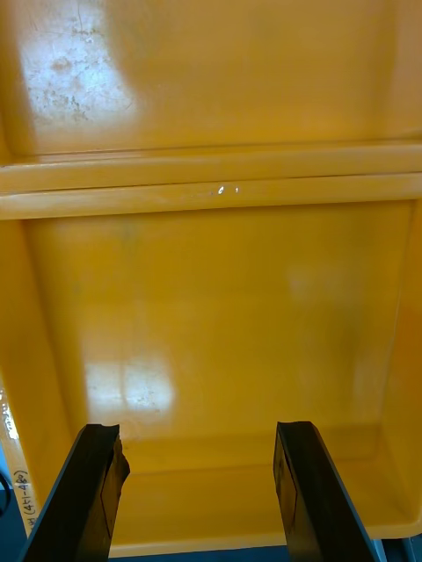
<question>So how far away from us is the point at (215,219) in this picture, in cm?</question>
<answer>26.4 centimeters</answer>
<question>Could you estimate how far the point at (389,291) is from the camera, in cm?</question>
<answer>28.9 centimeters</answer>
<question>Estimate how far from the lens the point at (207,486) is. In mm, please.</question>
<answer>333 millimeters</answer>
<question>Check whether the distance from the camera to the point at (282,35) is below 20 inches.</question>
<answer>yep</answer>
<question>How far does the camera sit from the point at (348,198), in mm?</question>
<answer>199 millimeters</answer>
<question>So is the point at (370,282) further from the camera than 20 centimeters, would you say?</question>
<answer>yep</answer>
